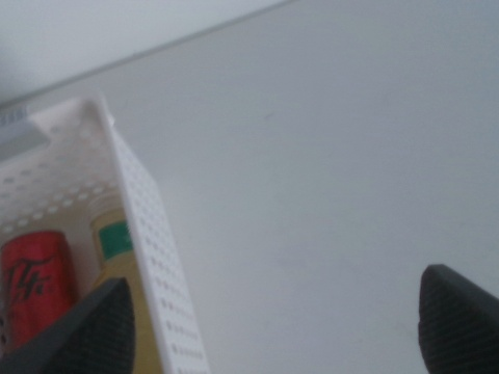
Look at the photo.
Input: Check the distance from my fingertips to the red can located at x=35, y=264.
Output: The fingertips are 30.5 centimetres from the red can located at x=35, y=264.
